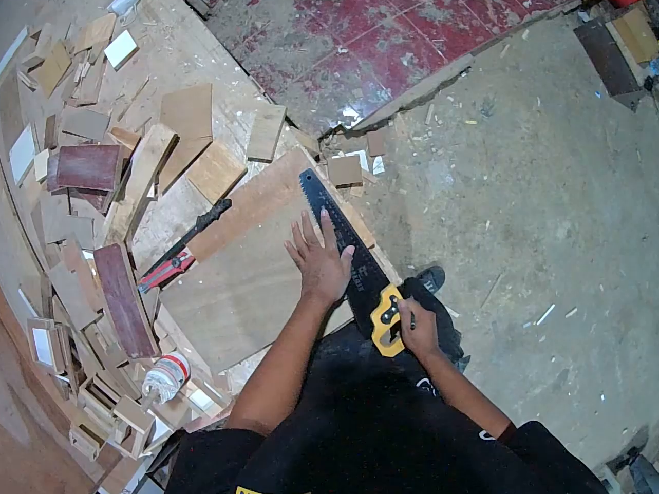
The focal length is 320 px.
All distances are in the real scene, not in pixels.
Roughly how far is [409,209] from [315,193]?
83.1 centimetres

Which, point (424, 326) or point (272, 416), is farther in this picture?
point (424, 326)

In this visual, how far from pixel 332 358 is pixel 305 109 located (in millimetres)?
954

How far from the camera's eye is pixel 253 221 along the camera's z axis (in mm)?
622

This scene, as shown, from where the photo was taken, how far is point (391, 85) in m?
1.109

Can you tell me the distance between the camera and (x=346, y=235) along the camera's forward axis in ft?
1.965

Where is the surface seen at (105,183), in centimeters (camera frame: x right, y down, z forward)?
(-46.5, -13.7, 52.6)

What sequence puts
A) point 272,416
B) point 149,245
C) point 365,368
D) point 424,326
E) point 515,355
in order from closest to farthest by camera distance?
point 272,416 < point 365,368 < point 424,326 < point 149,245 < point 515,355

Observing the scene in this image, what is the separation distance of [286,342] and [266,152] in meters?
0.360

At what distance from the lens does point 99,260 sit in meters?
0.591

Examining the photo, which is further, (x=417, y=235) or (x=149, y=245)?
(x=417, y=235)

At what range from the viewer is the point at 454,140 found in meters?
1.254

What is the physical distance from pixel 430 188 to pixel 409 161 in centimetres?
14.4

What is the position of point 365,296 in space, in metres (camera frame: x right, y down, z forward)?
(0.071, 0.097, 0.620)

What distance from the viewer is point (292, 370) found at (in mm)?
443

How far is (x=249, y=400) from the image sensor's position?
40.3 centimetres

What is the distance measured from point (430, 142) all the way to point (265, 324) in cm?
103.1

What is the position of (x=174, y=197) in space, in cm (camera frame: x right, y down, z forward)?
(-33.4, -10.9, 62.0)

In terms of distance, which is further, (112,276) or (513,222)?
(513,222)

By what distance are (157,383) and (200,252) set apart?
302 millimetres

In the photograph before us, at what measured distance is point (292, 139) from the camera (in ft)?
1.983

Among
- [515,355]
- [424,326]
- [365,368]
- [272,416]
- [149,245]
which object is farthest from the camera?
[515,355]

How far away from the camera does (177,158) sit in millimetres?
599
